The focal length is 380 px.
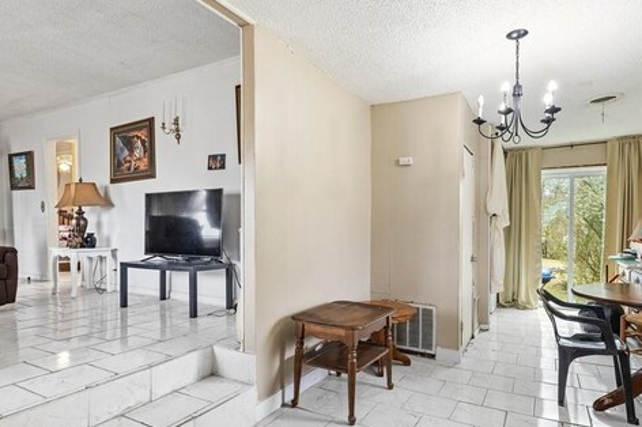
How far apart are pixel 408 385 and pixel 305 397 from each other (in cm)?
82

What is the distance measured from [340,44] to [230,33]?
99cm

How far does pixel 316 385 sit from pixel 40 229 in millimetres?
4792

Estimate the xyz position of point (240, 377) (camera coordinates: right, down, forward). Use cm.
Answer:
(-52, 107, 250)

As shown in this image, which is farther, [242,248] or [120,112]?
[120,112]

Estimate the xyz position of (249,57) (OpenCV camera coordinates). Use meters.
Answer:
(-0.44, -0.97, 2.48)

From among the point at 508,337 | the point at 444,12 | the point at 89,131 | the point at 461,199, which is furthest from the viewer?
the point at 89,131

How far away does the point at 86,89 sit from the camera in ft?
14.8

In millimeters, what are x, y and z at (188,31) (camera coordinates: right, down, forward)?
(-1009, -1398, 3097)

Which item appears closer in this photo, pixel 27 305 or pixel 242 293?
pixel 242 293

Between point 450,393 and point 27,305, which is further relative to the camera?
point 27,305

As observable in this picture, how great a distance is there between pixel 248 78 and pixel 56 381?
6.54ft

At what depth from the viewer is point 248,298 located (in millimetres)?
2467

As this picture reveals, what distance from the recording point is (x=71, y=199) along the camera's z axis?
4.53 meters

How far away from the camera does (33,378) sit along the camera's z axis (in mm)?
2092

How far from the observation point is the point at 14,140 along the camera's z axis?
5864 mm

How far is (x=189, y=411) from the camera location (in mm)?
2141

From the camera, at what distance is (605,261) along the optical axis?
5177mm

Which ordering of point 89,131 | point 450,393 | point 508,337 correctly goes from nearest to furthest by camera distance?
point 450,393
point 508,337
point 89,131

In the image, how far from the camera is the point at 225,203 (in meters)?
3.82

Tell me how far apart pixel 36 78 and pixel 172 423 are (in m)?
3.92

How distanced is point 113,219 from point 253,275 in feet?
10.0

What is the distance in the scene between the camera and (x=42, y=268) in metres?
5.61
